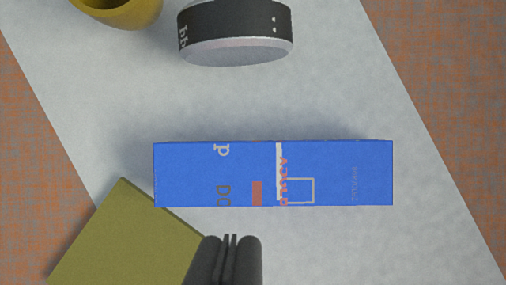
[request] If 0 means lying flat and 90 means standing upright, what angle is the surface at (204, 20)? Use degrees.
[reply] 26 deg
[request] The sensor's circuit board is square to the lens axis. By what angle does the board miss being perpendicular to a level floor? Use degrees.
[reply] 88 deg
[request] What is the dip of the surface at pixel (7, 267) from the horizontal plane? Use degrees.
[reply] 0 deg
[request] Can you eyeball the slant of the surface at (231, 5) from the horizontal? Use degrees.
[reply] 1 deg
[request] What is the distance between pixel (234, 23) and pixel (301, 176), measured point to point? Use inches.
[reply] 4.6 inches
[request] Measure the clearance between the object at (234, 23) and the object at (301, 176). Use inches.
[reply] 2.4 inches
